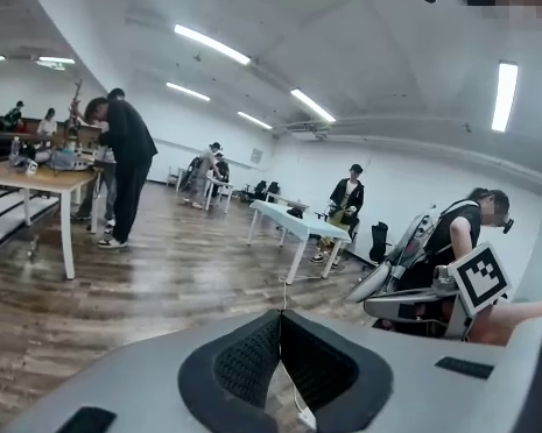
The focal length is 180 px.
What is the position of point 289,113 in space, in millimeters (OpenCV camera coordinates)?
(589, -3401, 5338)

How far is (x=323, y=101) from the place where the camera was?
13.582 ft

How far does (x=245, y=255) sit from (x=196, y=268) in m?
0.81

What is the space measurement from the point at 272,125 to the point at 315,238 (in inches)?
155.77

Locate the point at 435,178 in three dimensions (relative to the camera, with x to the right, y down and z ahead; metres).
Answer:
(3.362, -0.816, 2.781)

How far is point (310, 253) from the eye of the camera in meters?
3.43

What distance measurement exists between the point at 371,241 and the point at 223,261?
129.83 inches

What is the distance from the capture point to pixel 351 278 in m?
2.70

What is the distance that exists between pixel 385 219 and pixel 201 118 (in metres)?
6.42

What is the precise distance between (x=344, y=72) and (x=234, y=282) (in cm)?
421.4

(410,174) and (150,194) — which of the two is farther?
(150,194)

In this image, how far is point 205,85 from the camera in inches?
177.55

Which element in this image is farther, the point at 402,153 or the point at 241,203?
the point at 241,203

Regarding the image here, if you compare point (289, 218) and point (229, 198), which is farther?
point (229, 198)

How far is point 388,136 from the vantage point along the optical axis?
3279 millimetres

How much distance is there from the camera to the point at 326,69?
293.4 cm

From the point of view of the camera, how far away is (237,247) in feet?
8.77

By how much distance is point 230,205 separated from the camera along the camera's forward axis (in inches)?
225.39

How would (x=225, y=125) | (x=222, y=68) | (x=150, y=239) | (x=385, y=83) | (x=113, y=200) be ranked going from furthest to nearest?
1. (x=225, y=125)
2. (x=222, y=68)
3. (x=385, y=83)
4. (x=150, y=239)
5. (x=113, y=200)

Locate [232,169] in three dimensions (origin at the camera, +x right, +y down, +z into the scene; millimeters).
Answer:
(-1511, -1859, 6762)

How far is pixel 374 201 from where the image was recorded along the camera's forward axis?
3.79 m

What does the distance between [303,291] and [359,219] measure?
9.291 feet

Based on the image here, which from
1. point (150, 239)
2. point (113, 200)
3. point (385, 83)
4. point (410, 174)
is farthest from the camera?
point (410, 174)
